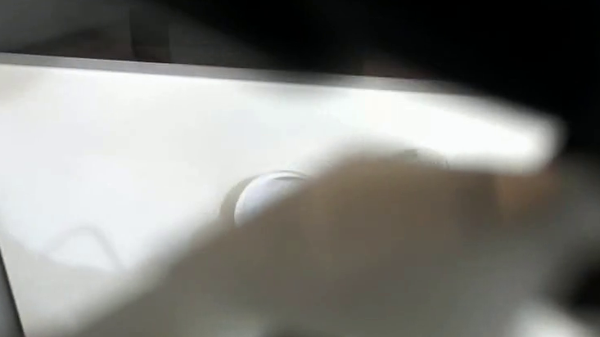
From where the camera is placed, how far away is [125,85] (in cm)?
48.4

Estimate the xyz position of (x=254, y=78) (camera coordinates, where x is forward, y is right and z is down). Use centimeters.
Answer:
(45.6, -3.2, -6.6)

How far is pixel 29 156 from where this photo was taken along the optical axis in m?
0.521

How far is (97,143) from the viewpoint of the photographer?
0.507 m

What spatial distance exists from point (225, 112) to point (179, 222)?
4.22 inches

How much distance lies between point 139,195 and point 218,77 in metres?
0.125

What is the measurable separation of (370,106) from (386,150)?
3.5cm

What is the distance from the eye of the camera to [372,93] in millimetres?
429

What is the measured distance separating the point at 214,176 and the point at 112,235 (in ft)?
0.379

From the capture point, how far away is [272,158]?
0.469m

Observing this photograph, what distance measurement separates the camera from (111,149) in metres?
0.506

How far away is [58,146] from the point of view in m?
0.514

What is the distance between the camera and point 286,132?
1.502 feet

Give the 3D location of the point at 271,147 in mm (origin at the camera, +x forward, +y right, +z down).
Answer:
(466, -21, -16)

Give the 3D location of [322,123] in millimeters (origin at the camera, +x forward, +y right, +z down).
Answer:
(447, 18, -33)

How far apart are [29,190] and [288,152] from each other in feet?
0.747

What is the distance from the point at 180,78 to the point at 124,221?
0.451ft

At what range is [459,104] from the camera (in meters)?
0.417
